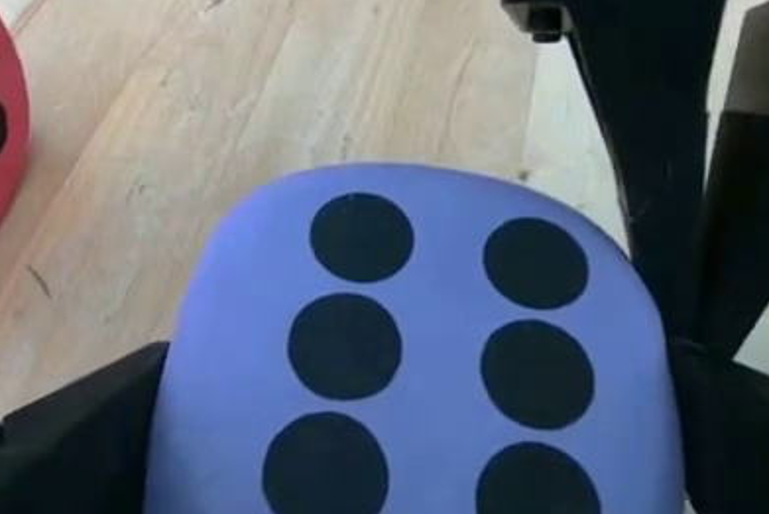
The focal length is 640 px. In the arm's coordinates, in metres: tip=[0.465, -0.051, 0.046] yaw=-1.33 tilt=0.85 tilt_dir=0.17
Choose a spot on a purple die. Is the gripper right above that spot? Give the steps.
Purple die: at (417, 453)
Going straight down, the gripper lands at: (412, 369)
Gap right in the image ≈ -0.002 m
Gap up in the image ≈ -0.018 m
Image right, in the arm's axes = (cos(yaw), sin(yaw)) = (cos(-1.33), sin(-1.33)) = (0.238, -0.971)
Image up, in the arm's axes = (-sin(yaw), cos(yaw)) = (0.971, 0.238)
Move = gap right × image right + gap up × image up = -0.002 × (0.238, -0.971) + (-0.018) × (0.971, 0.238) = (-0.018, -0.002) m
Goal = tip + move = (0.465, -0.051) + (-0.018, -0.002) = (0.447, -0.053) m
Length of the move = √((-0.018)² + (-0.002)²) = 0.018 m
Lined up (within 0.02 m)? 0.018 < 0.02, so yes
